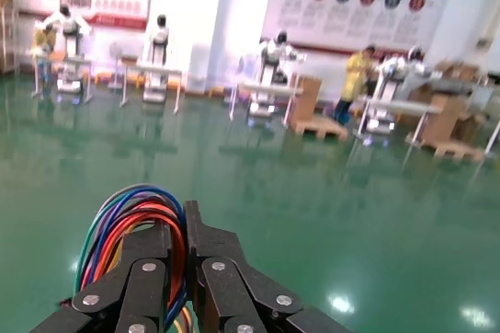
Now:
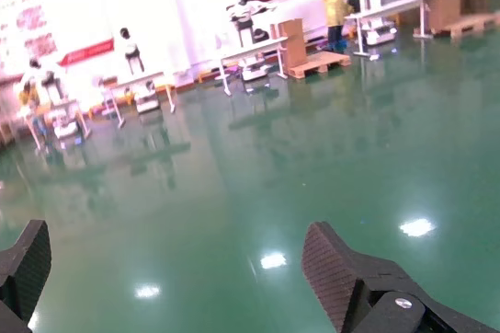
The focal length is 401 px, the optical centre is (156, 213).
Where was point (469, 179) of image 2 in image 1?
[401, 281]
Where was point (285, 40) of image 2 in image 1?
[300, 93]
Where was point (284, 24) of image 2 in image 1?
[305, 79]
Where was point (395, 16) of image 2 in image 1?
[398, 114]
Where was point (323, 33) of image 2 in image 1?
[334, 101]
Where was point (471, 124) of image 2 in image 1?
[421, 236]
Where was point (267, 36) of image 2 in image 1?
[285, 81]
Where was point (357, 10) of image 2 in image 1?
[370, 94]
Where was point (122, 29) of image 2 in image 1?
[160, 16]
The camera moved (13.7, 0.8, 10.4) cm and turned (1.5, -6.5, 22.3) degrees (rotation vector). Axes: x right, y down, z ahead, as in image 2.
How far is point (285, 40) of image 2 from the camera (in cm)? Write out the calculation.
Same point in image 1: (300, 93)
Lens distortion: small
Without the rotation = (300, 93) rotated by (-1.5, 6.5, -22.3) degrees = (294, 44)
Parallax in x = 294 - 285 = 9 px, too small to triangulate
Estimated depth: about 600.6 cm
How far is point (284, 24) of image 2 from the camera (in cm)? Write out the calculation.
Same point in image 1: (305, 79)
Lens distortion: small
Without the rotation = (305, 79) rotated by (-1.5, 6.5, -22.3) degrees = (293, 28)
Parallax in x = 293 - 284 = 9 px, too small to triangulate
Estimated depth: about 601.1 cm
